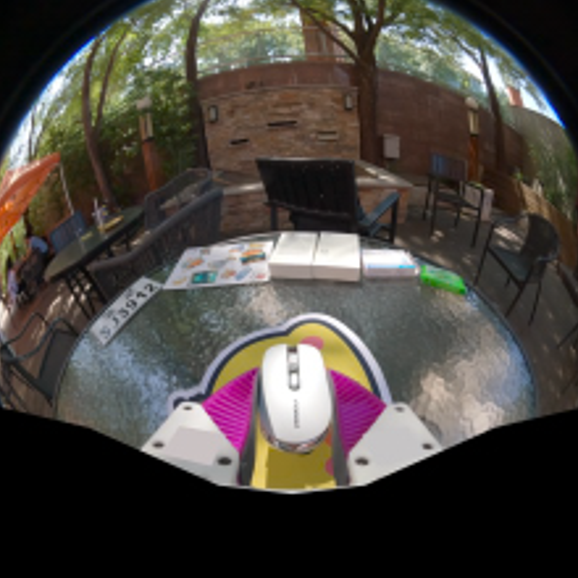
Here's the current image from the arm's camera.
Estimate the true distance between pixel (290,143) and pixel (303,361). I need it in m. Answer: 3.97 metres
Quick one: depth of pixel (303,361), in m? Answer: 0.14 metres
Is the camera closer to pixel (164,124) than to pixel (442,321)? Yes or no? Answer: no
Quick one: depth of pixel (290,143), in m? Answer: 3.26 metres
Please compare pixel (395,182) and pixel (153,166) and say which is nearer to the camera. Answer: pixel (395,182)
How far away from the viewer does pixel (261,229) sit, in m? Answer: 2.31 metres
